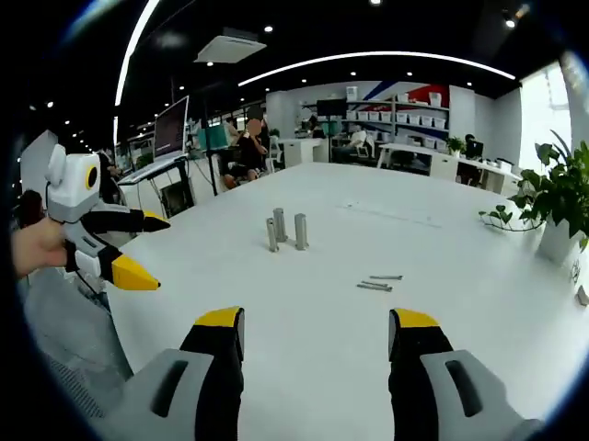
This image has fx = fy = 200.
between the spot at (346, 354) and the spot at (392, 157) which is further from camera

The spot at (392, 157).

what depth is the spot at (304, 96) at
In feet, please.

17.2 feet.

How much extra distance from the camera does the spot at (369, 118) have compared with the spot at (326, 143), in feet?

2.1 feet.

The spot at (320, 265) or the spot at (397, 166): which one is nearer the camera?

The spot at (320, 265).

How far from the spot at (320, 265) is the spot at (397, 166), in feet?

13.2 feet.

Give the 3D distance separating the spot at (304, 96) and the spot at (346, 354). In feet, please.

21.6 feet.

